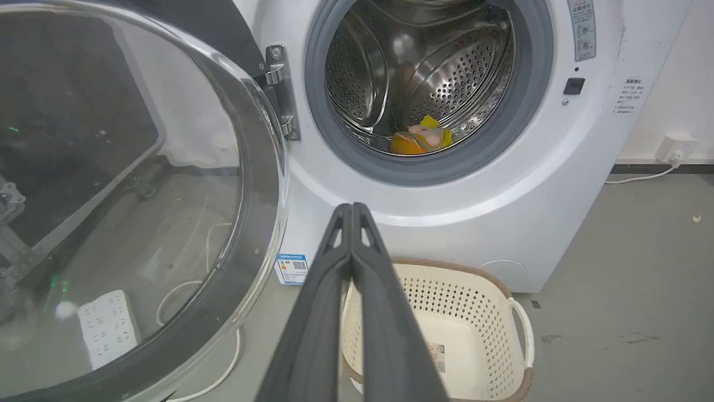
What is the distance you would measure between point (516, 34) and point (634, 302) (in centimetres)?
68.0

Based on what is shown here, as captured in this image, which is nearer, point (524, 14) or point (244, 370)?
point (524, 14)

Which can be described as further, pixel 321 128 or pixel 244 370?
pixel 244 370

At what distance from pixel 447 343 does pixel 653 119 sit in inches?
40.56

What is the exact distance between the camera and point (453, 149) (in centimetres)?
47.5

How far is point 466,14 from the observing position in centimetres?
56.4

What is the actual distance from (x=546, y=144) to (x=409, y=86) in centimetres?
41.6

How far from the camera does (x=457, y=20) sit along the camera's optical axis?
58.8 centimetres

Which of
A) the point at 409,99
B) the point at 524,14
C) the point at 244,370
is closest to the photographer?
the point at 524,14

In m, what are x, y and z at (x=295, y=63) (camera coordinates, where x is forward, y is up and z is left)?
(0.380, 0.186, 0.085)

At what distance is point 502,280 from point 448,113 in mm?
417

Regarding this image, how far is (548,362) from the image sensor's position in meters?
0.518

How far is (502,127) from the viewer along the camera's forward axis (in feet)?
1.357

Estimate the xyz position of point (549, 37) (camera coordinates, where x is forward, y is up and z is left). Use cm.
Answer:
(32.9, 19.8, -24.3)

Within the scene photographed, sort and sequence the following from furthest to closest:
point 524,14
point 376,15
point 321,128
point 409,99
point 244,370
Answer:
1. point 409,99
2. point 376,15
3. point 244,370
4. point 321,128
5. point 524,14

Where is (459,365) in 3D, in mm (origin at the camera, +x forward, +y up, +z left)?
(518, -329, -201)

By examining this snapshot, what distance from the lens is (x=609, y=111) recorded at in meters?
0.356

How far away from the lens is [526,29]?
1.079ft

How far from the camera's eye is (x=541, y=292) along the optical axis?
637 mm

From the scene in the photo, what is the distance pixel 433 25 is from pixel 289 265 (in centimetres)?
65.1

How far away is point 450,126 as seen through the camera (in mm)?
684

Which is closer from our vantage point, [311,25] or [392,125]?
[311,25]

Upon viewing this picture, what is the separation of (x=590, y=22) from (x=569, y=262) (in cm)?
60.9
